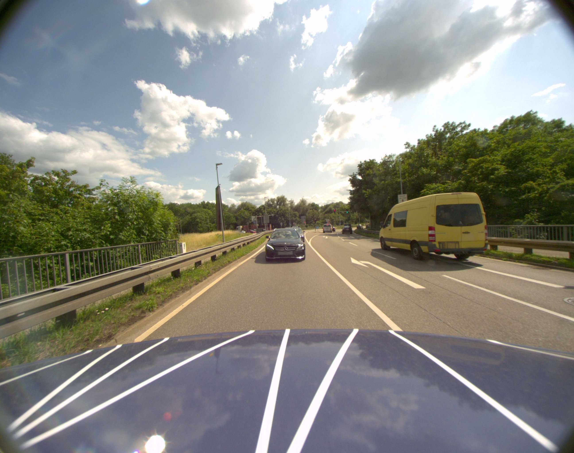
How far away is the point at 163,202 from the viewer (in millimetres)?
8892

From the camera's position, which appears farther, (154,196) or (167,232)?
(167,232)

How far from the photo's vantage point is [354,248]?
1456cm

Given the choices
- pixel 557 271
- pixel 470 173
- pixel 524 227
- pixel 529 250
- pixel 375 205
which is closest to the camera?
pixel 557 271

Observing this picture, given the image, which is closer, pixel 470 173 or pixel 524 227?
pixel 524 227

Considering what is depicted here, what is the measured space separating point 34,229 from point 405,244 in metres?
14.2

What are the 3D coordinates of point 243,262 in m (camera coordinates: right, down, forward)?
(-2.09, 1.58, 9.40)

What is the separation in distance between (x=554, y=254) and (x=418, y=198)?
1769 centimetres

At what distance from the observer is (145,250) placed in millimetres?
8377

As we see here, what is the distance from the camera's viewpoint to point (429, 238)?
7.50 metres

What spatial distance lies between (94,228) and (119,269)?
2.04 m

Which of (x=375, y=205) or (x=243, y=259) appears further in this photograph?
(x=375, y=205)

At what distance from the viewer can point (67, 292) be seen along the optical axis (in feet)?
17.4

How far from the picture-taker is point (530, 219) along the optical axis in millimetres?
11996

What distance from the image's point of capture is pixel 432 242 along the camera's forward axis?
289 inches

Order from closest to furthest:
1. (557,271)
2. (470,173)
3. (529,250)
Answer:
(557,271), (529,250), (470,173)

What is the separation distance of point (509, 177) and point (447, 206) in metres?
14.2

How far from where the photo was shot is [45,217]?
788cm

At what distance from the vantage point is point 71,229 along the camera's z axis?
6.16 metres

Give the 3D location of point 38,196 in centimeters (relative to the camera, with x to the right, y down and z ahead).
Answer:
(-1182, -155, 953)

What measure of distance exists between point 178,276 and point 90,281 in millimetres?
3622

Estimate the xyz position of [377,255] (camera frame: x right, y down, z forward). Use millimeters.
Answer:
(4927, 1464, 11078)

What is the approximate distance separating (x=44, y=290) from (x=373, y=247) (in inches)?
625
